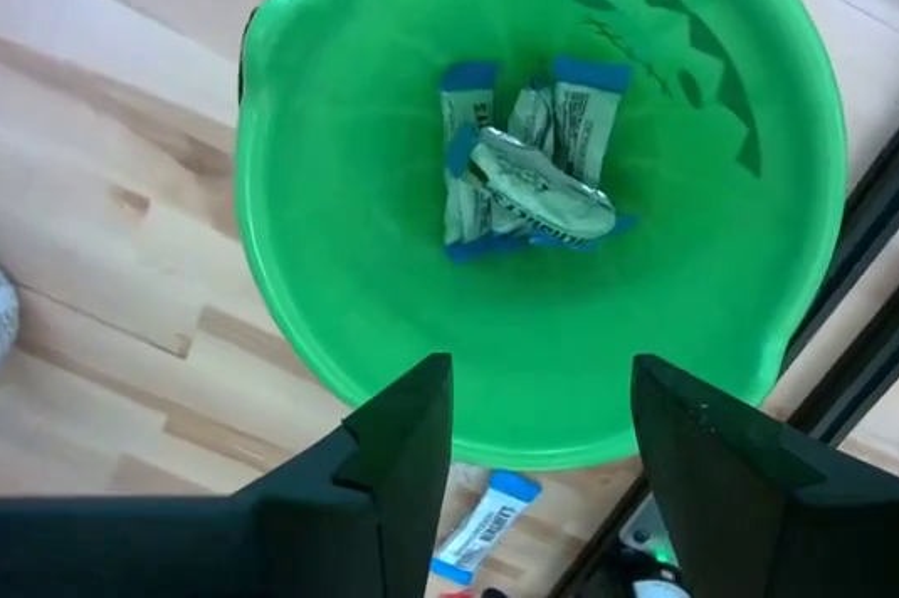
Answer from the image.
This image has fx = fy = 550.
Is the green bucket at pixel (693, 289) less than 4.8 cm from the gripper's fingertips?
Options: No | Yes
No
